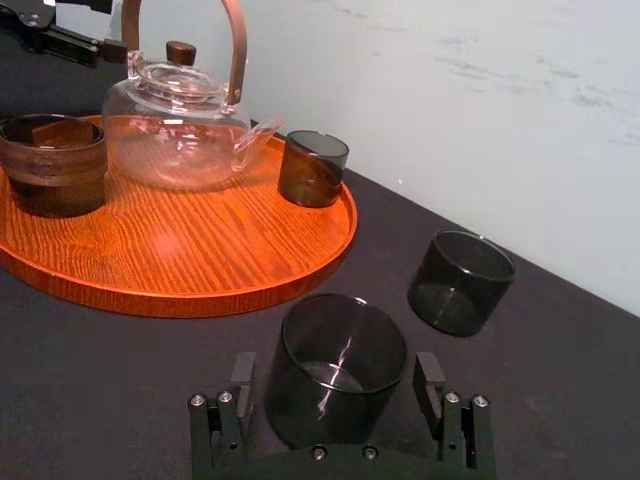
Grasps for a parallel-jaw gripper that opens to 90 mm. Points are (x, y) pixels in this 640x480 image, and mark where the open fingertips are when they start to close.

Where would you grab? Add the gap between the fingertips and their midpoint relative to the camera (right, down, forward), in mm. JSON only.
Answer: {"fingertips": [[410, 256], [513, 309]], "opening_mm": 89, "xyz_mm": [111, 29, 318]}

